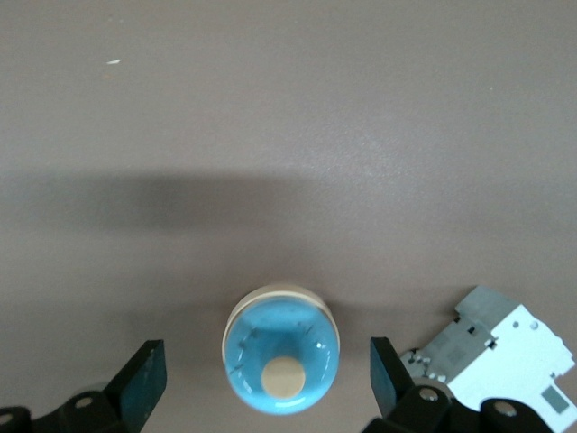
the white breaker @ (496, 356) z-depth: 16.7 cm
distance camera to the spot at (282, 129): 18.7 cm
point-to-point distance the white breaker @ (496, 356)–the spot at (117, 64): 24.0 cm
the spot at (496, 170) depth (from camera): 19.3 cm
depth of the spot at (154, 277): 19.1 cm
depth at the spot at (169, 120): 18.4 cm
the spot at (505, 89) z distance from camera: 18.9 cm
